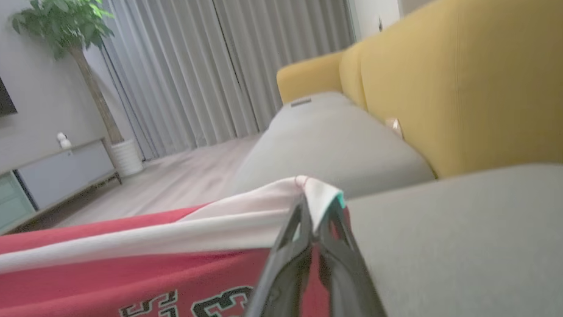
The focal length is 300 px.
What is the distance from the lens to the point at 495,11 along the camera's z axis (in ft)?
1.670

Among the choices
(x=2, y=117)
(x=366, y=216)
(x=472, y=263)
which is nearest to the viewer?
(x=472, y=263)

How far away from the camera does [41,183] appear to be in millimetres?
2346

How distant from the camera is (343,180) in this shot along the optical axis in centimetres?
68.8

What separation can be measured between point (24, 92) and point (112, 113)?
1048mm

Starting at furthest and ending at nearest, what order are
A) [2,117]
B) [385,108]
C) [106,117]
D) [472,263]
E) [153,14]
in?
[153,14] > [106,117] > [2,117] > [385,108] > [472,263]

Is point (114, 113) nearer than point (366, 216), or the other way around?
point (366, 216)

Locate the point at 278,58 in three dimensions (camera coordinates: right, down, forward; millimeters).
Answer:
(-32, -1241, 3834)

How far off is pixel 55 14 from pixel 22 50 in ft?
1.486

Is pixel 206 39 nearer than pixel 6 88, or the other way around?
pixel 6 88

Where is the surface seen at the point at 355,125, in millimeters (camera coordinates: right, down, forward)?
(273, -120, 1094)

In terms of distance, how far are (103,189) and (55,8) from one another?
1.753 metres

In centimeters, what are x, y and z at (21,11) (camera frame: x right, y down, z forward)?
(-236.3, -133.1, 294.2)

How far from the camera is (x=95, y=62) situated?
12.712 ft

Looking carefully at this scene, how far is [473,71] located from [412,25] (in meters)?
0.291

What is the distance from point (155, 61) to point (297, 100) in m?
2.442

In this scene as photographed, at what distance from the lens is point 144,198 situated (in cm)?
244.7

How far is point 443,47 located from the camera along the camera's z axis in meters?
0.572

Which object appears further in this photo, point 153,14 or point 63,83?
point 153,14

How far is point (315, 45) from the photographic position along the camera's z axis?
12.309ft

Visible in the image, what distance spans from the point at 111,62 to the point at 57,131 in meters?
1.342

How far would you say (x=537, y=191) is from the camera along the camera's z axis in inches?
13.85

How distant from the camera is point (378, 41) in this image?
1.174 m
